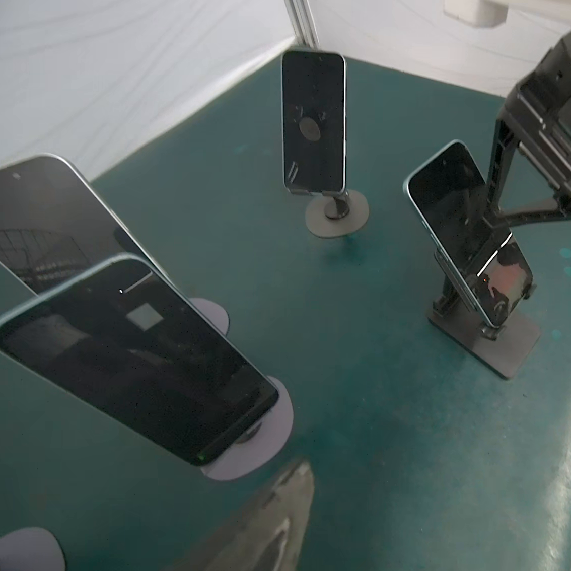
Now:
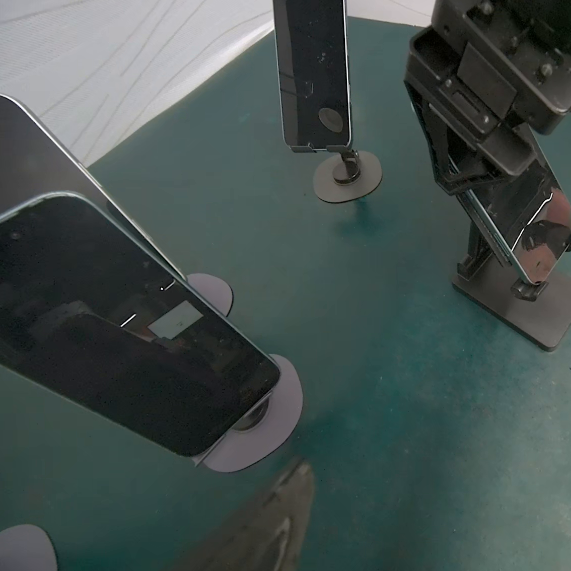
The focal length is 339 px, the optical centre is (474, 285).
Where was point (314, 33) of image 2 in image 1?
[317, 95]
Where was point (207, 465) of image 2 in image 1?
[205, 474]
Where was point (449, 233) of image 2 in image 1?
[427, 272]
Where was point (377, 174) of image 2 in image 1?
[365, 213]
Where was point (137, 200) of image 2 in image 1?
[134, 223]
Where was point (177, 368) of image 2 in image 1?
[197, 392]
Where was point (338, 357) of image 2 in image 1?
[325, 380]
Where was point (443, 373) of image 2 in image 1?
[417, 397]
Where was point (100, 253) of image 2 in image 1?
[149, 301]
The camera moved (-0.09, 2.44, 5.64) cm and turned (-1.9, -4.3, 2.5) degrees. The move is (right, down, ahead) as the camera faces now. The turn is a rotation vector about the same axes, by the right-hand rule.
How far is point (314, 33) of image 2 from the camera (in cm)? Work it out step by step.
Same point in image 1: (317, 95)
Lens distortion: small, but non-square pixels can throw off triangulation
Depth by eye ≈ 32.8 cm
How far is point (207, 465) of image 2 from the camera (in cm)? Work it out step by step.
Same point in image 1: (205, 474)
Lens distortion: small, but non-square pixels can throw off triangulation
Depth by eye ≈ 25.2 cm
